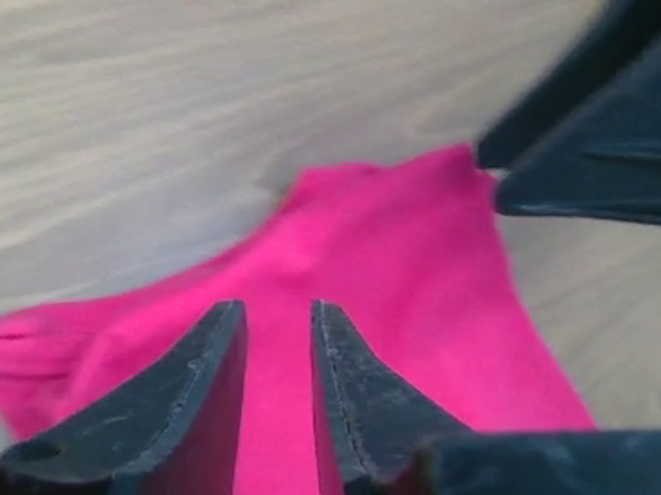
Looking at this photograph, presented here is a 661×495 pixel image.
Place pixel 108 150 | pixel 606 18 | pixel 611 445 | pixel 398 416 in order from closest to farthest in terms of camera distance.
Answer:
pixel 611 445 → pixel 398 416 → pixel 606 18 → pixel 108 150

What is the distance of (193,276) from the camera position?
326mm

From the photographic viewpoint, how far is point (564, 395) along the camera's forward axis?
378mm

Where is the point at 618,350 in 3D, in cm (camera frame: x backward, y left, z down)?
(-43.3, -17.4, 6.2)

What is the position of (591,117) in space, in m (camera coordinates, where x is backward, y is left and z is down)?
(-0.230, -0.084, -0.042)

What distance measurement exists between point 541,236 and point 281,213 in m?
0.174

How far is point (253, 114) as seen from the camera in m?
0.376

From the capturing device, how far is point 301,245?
343 millimetres

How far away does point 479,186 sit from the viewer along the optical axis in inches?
15.48

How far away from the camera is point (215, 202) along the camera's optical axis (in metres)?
0.353

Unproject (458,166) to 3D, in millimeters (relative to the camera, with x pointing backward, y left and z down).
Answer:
(-389, -70, -45)

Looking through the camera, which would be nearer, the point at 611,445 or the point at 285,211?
the point at 611,445

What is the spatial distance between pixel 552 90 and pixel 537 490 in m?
0.256

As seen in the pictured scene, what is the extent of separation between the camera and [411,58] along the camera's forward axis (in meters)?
0.433

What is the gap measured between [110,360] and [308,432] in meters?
0.091

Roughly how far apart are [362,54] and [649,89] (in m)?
0.221

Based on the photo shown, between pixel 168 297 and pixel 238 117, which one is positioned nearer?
pixel 168 297

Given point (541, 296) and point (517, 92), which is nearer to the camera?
point (541, 296)

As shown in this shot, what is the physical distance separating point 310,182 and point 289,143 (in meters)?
0.033

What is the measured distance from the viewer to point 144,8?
1.209 ft

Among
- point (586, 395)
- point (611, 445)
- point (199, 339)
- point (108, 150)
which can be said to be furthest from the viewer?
point (586, 395)

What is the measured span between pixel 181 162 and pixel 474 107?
0.194 metres

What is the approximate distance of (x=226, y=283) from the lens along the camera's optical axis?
1.044 feet
